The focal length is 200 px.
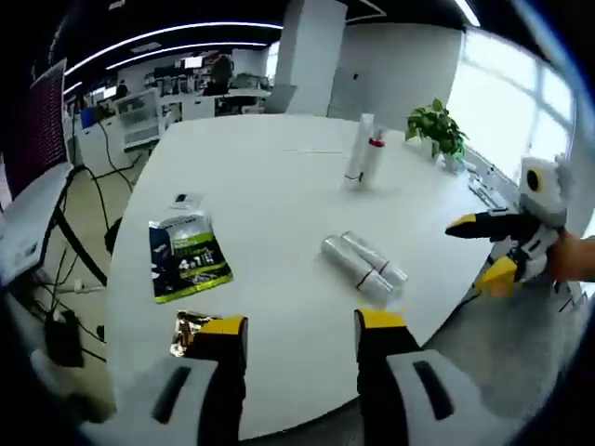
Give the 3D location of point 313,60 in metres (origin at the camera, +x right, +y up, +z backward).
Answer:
(0.187, 2.356, -2.117)

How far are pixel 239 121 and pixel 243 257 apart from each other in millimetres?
801

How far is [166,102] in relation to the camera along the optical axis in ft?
5.098

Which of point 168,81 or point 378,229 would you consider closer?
point 378,229

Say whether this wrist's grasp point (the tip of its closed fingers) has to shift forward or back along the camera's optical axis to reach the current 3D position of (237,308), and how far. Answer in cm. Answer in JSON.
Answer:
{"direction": "forward", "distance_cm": 9.0}

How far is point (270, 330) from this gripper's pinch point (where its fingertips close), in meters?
0.112

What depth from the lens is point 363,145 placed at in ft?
1.265

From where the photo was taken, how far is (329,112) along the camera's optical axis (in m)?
3.429

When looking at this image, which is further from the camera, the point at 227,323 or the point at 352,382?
the point at 352,382

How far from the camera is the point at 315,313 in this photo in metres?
0.226

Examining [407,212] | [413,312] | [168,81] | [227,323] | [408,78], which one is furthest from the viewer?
[168,81]

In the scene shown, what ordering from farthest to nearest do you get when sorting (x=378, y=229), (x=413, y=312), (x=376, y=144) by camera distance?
(x=376, y=144) → (x=378, y=229) → (x=413, y=312)

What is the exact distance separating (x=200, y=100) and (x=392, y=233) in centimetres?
234.3

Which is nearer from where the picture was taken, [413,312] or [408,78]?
[413,312]

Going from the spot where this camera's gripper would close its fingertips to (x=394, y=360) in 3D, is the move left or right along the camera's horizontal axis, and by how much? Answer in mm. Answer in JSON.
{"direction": "right", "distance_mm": 38}

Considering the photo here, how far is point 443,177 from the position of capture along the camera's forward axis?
762 mm

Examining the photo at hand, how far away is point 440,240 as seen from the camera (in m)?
0.377

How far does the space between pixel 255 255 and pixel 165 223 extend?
0.177 metres

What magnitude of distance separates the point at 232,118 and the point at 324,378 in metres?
1.057

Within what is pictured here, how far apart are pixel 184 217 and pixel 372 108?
128.62 inches

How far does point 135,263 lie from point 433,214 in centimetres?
68.0

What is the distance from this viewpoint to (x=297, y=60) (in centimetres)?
205.1

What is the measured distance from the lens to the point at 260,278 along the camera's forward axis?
0.253m

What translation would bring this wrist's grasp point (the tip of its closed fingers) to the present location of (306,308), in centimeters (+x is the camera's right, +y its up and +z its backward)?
(0.9, -5.6, -10.6)

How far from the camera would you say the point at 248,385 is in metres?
0.147

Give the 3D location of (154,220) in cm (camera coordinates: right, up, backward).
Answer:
(-27.0, 0.5, -28.9)

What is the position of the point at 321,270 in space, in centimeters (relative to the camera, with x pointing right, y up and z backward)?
(2.9, -6.9, -27.7)
